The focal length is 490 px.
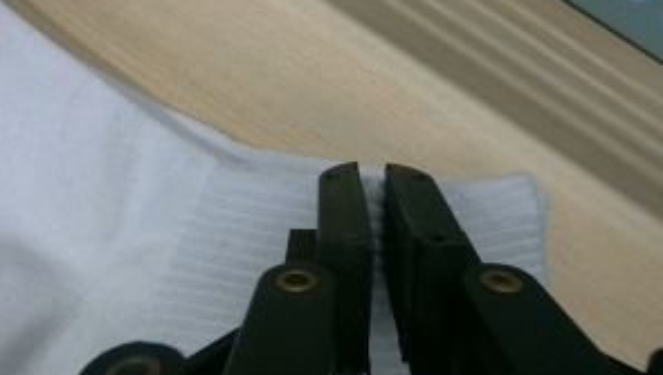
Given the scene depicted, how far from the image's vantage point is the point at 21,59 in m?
0.124

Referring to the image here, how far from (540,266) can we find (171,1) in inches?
5.21

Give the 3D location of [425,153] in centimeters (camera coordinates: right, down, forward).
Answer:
(2.9, -1.0, 14.9)

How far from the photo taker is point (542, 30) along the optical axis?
0.514 feet

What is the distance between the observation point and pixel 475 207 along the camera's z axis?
132mm

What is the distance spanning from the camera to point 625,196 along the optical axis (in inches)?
5.94

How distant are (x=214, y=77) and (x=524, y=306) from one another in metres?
0.113

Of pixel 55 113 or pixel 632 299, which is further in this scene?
pixel 632 299

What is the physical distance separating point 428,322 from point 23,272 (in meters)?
0.095

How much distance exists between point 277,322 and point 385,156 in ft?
0.302

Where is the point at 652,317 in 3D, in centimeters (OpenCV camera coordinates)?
(9.6, 3.9, 14.6)

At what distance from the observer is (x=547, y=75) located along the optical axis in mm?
155

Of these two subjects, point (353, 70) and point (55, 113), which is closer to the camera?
point (55, 113)

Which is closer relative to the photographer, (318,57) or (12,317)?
(12,317)

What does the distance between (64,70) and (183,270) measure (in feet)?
0.205

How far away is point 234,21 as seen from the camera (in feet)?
0.493

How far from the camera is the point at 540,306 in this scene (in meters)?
0.067

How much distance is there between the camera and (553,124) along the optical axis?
0.153 meters

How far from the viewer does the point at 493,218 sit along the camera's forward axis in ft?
0.430

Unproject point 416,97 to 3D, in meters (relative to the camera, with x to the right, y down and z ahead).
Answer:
(0.026, -0.028, 0.151)

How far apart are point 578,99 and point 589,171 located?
23 millimetres
